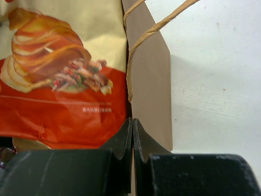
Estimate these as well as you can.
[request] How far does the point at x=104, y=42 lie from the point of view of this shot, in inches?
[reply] about 6.9 in
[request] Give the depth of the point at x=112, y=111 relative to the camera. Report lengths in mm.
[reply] about 181 mm
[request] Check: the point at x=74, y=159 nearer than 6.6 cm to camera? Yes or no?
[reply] yes
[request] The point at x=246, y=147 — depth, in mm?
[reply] about 354 mm
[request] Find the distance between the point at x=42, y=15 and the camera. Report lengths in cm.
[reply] about 17.9 cm
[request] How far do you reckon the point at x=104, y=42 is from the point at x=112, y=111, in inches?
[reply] about 2.9 in
